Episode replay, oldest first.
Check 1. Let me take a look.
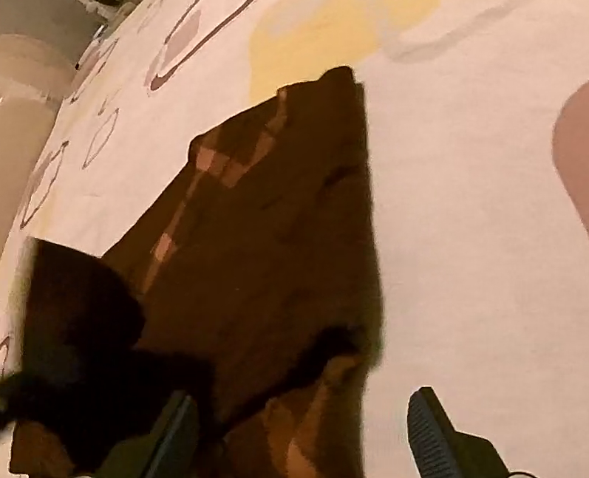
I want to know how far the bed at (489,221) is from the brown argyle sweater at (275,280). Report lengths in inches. Between the bed at (489,221) and the brown argyle sweater at (275,280), the distance is 4.2 inches.
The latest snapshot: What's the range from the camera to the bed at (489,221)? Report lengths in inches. The bed at (489,221) lies at roughly 6.3 inches from the camera.
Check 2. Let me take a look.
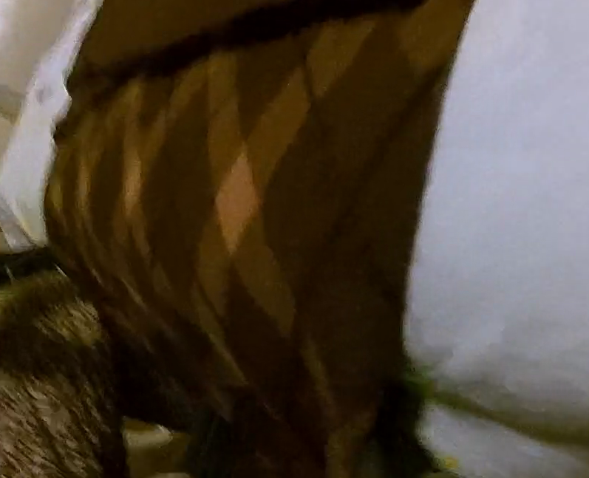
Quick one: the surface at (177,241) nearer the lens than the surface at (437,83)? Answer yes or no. No.
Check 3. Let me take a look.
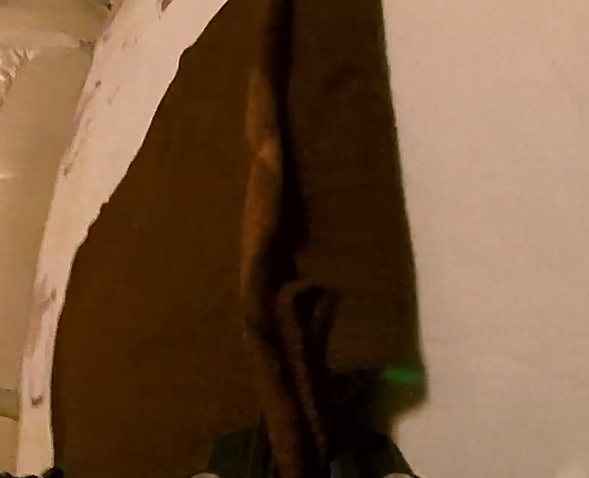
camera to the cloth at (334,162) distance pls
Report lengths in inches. In this image, the depth of the cloth at (334,162) is roughly 4.9 inches.
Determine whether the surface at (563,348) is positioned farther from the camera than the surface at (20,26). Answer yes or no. No.
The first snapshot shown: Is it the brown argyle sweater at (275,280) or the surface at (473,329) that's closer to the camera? Between the brown argyle sweater at (275,280) and the surface at (473,329), the one that comes first in depth is the surface at (473,329).
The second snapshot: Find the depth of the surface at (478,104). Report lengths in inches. Measured from the camera, the surface at (478,104) is 3.2 inches away.
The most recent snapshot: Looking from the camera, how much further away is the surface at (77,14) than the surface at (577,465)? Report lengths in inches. The range offset of the surface at (77,14) beyond the surface at (577,465) is 56.4 inches.
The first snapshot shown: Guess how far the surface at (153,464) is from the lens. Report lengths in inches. Judging by eye, the surface at (153,464) is 2.9 inches from the camera.
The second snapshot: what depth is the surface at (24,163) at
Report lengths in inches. The surface at (24,163) lies at roughly 24.4 inches from the camera.
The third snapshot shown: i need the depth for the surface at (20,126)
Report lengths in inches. The z-distance from the camera to the surface at (20,126) is 48.3 inches.
